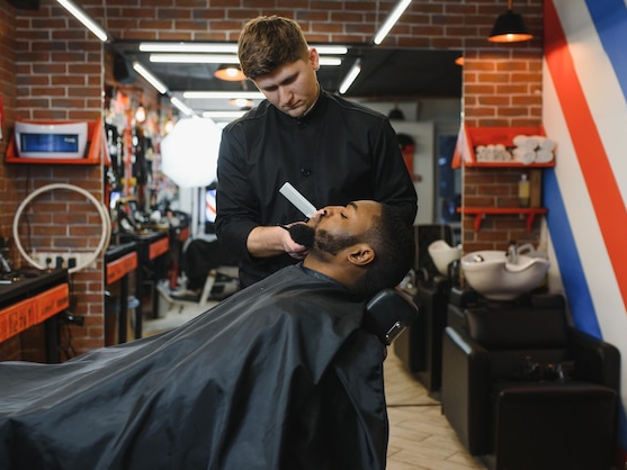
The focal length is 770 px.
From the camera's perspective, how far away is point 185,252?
6.93 meters

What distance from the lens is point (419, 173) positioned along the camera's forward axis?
9.52 m

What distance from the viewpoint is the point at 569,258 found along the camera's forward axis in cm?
386

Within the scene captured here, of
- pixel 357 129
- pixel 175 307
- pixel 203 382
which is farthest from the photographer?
pixel 175 307

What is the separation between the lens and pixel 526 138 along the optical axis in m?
4.16

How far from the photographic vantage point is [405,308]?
1.43 meters

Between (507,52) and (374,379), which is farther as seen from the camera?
(507,52)

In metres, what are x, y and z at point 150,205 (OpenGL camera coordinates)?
(-1.69, 0.31, -7.93)

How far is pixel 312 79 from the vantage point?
5.95 feet

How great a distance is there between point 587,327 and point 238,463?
2.73m

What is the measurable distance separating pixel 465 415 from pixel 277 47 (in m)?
2.06

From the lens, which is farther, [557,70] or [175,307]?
[175,307]

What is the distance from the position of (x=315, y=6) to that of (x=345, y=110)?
2.59 metres

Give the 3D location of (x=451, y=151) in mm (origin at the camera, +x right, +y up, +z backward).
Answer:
(1736, 1052, -9681)

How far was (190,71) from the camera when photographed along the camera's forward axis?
7.46 m

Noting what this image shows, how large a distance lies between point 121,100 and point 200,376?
559cm

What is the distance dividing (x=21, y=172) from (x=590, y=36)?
3037mm

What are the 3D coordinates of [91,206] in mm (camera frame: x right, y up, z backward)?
(-1253, 162, -4331)

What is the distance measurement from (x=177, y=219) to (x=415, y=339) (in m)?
4.24

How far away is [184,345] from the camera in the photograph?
144 centimetres

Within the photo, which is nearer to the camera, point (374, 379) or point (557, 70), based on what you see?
point (374, 379)

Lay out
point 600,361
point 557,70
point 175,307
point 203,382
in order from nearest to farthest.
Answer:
point 203,382
point 600,361
point 557,70
point 175,307

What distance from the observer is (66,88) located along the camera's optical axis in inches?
168
